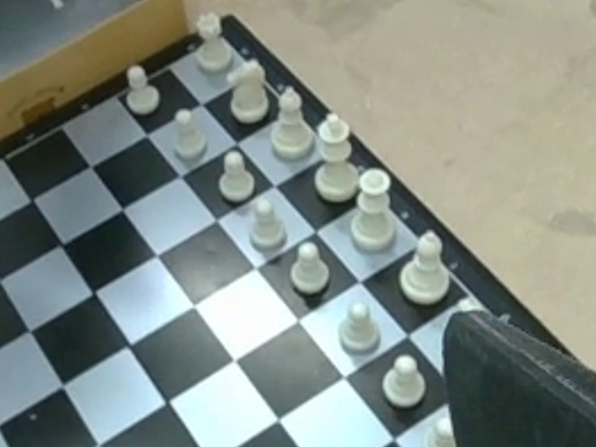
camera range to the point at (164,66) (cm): 50
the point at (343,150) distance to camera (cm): 42
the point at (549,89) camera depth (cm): 50
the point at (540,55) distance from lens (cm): 51
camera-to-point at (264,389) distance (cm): 39
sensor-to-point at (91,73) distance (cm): 48
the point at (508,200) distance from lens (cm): 46
